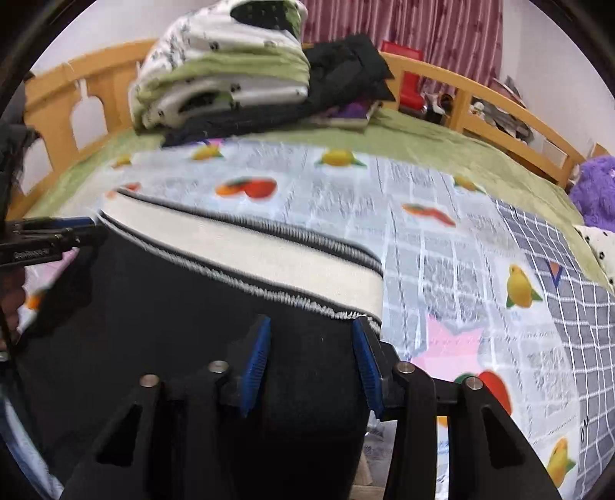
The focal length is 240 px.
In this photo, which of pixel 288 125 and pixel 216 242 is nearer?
pixel 216 242

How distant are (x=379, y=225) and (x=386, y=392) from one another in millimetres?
221

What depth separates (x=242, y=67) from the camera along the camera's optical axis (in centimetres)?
37.4

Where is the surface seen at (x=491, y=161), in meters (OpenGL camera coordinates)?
(0.574, 0.321, -0.546)

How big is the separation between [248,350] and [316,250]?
0.068 m

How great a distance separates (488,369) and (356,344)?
15.6cm

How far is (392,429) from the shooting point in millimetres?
126

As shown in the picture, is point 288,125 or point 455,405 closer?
point 455,405

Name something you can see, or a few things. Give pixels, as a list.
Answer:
- wooden headboard (50, 96)

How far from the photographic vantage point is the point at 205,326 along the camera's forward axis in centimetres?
12.3

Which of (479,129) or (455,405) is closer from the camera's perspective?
(455,405)

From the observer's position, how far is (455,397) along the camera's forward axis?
0.204ft

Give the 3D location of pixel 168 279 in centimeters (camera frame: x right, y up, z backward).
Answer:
(-9.6, -1.2, -13.7)

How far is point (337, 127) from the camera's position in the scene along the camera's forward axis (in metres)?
0.535

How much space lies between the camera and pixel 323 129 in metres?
0.523

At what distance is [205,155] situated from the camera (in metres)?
0.377

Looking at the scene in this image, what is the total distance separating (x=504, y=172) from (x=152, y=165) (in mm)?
936

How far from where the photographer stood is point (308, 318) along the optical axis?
117 millimetres
